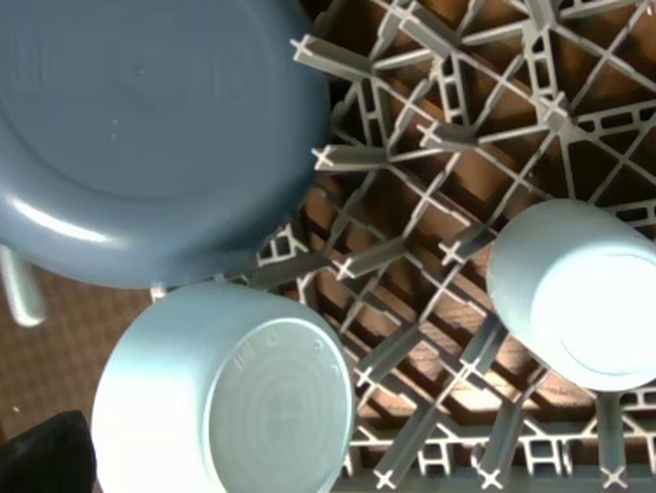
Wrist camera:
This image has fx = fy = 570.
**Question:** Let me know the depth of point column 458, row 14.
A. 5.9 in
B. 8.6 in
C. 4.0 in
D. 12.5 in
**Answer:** D

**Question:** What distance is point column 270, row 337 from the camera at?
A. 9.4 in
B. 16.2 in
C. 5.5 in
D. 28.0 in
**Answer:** A

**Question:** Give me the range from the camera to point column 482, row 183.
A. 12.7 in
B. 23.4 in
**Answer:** A

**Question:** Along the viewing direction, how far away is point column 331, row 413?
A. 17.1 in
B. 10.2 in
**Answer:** B

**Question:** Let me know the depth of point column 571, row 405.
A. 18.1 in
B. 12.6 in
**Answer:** B

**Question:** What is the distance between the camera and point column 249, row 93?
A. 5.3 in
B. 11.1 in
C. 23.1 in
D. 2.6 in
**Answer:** B

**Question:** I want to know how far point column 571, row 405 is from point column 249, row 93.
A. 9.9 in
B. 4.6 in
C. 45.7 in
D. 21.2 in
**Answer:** A

